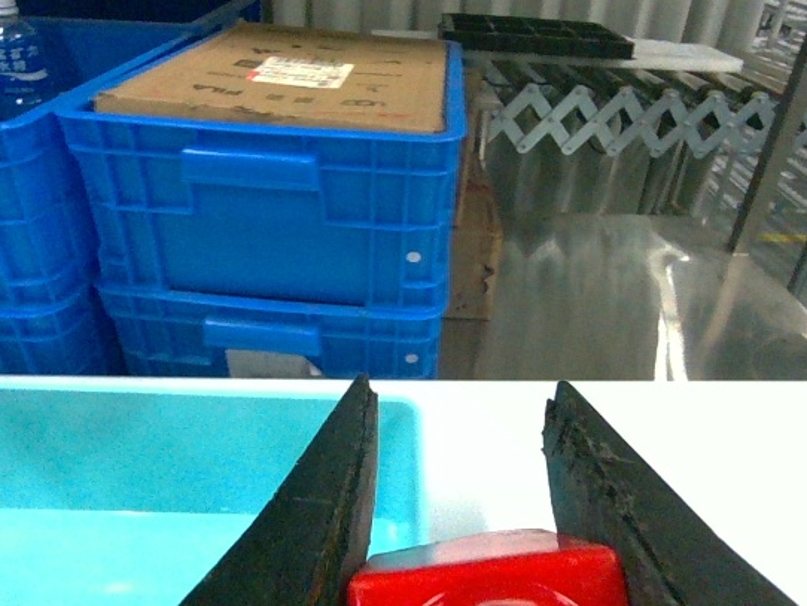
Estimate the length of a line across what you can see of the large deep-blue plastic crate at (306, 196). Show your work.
Real size ≈ 30.7 cm
Edge pixels: (96, 227), (456, 175)
Size in the image = sqrt((456 - 96)^2 + (227 - 175)^2) = 364 px
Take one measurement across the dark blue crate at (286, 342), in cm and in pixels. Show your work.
Real size ≈ 29.8 cm
Edge pixels: (118, 329), (437, 354)
Size in the image = sqrt((437 - 118)^2 + (354 - 329)^2) = 320 px
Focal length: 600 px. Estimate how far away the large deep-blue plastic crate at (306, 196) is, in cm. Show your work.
Distance = focal length * real size / size in the image = 600 * 30.7 / 364 = 50.6 cm
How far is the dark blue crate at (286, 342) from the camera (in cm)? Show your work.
Distance = focal length * real size / size in the image = 600 * 29.8 / 320 = 55.9 cm
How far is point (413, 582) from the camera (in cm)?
6.9
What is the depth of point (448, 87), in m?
0.606
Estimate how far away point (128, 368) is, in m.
0.576
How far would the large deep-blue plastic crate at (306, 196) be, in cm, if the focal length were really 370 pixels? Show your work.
Distance = focal length * real size / size in the image = 370 * 30.7 / 364 = 31.2 cm
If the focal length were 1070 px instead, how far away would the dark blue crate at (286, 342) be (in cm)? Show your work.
Distance = focal length * real size / size in the image = 1070 * 29.8 / 320 = 99.6 cm
